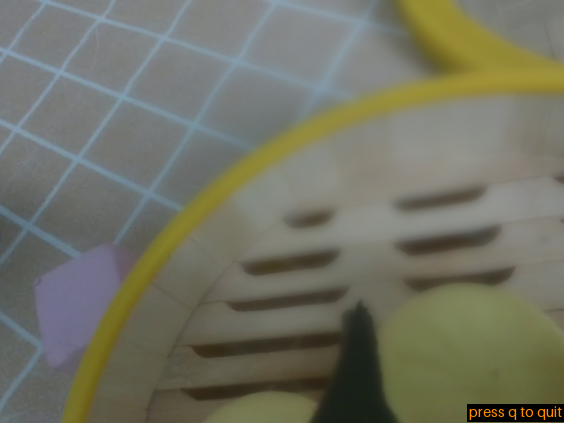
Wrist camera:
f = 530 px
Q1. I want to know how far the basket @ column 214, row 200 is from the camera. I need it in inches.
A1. 6.1

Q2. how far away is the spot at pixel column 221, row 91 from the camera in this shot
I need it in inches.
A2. 10.1

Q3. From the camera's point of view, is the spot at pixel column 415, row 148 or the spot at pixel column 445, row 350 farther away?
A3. spot at pixel column 415, row 148

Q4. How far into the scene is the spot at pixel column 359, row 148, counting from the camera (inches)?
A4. 6.7

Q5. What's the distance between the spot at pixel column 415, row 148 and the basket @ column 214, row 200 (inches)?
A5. 2.7

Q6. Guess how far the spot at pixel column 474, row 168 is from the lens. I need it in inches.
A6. 7.0

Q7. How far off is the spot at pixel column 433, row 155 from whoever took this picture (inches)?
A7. 7.1

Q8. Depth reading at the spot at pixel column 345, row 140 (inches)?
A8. 6.4

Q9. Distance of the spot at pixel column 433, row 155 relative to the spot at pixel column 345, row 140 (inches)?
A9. 1.4

